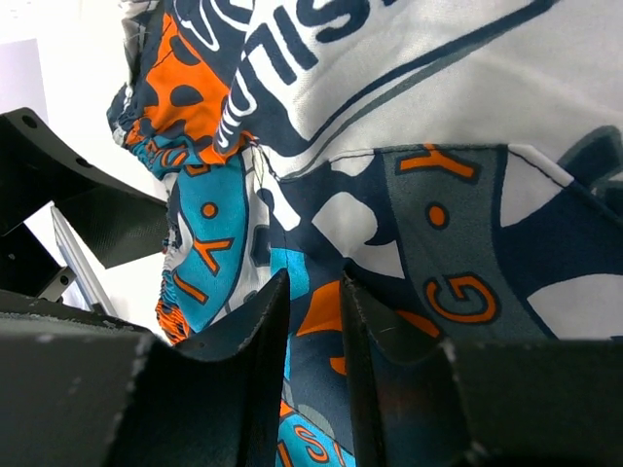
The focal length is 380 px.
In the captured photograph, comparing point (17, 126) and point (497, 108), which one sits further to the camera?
point (17, 126)

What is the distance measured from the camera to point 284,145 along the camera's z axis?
12.9 cm

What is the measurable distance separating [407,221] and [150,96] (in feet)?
0.416

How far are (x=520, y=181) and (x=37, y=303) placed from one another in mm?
165

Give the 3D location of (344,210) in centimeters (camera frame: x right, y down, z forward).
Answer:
(1.7, -0.9, 12.9)

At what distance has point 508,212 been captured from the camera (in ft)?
0.322

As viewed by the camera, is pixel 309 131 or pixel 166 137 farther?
pixel 166 137

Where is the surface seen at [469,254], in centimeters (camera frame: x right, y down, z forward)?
(5.3, 0.5, 10.9)

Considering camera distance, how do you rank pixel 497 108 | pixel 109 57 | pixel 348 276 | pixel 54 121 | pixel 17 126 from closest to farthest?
pixel 497 108
pixel 348 276
pixel 17 126
pixel 109 57
pixel 54 121

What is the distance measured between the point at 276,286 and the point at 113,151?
0.266 meters

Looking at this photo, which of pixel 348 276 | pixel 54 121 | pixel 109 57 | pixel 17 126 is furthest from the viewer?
pixel 54 121

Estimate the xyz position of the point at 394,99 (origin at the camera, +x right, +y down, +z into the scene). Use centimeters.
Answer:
(2.9, -3.9, 10.6)

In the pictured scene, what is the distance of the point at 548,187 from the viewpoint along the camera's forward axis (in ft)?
0.293

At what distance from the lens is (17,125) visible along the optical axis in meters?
0.205

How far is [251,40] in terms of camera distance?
122 mm

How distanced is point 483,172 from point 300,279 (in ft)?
0.257

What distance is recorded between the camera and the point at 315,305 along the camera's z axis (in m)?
0.149

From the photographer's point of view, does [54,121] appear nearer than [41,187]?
No

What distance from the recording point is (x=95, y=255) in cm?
24.4

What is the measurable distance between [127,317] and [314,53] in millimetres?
371

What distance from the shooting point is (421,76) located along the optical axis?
99mm

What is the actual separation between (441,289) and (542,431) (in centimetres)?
8.5

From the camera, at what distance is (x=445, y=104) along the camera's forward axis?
97 millimetres
